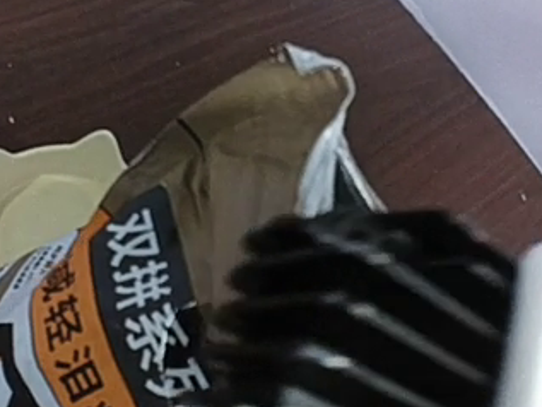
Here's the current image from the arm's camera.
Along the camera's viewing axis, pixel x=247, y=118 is 4.4 inches out.
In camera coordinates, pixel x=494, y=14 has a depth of 26.8 inches.
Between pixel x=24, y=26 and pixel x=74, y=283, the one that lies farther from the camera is pixel x=24, y=26.
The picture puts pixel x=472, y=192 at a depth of 23.2 inches.
